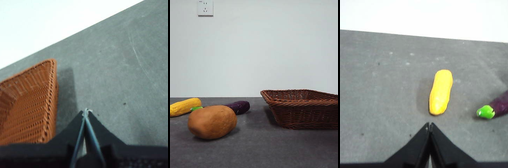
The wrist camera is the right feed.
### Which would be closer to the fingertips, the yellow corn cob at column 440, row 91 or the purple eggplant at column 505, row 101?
the yellow corn cob

